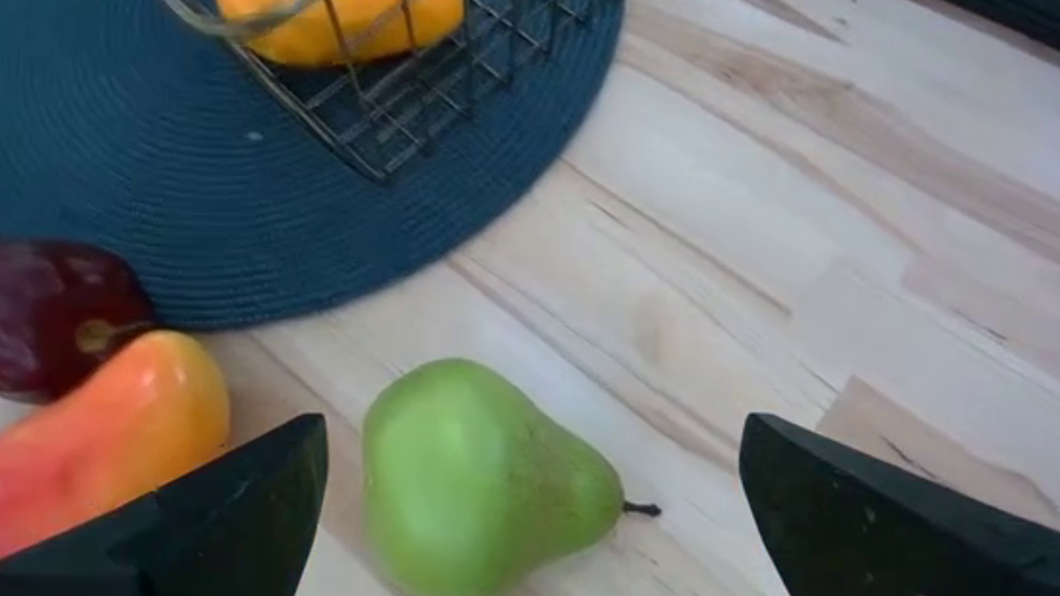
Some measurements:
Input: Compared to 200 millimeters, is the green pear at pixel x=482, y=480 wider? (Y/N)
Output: N
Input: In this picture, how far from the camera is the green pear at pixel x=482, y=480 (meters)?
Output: 0.174 meters
